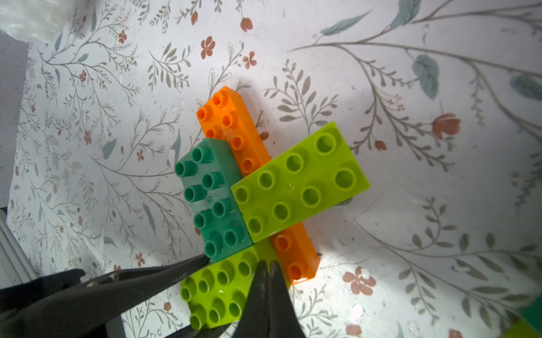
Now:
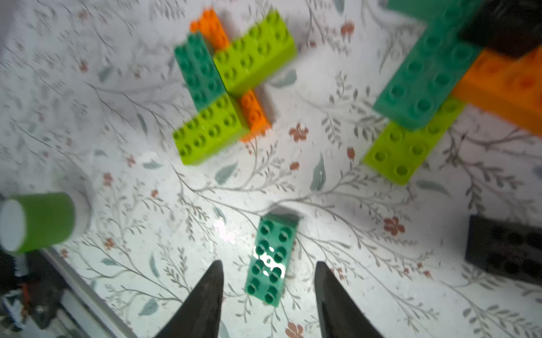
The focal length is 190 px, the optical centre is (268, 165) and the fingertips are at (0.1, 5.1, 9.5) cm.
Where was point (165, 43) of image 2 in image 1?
[169, 120]
